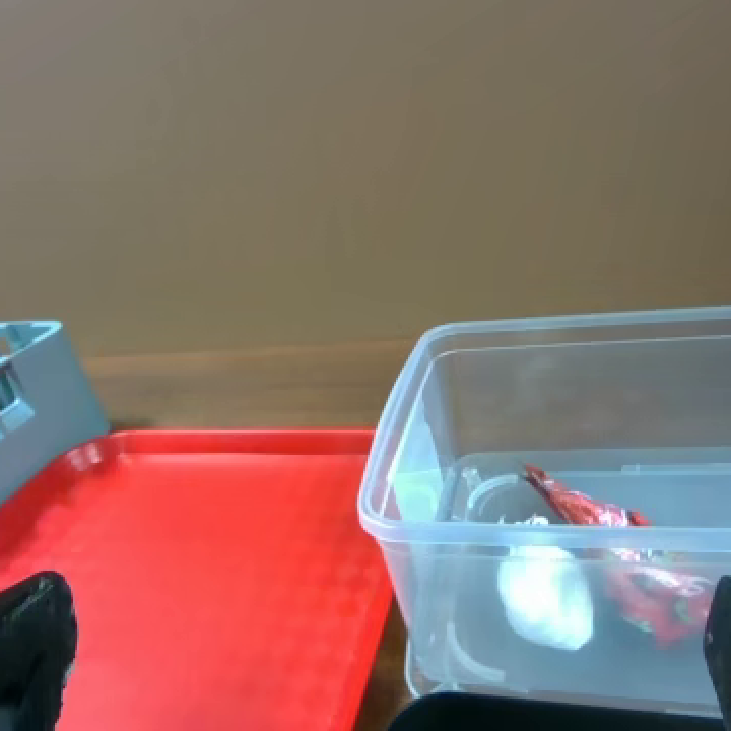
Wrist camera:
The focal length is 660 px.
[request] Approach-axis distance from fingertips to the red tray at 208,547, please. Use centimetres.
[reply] 24.6
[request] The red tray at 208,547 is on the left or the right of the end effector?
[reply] left
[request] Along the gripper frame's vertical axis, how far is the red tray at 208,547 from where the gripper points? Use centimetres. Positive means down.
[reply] 19.8
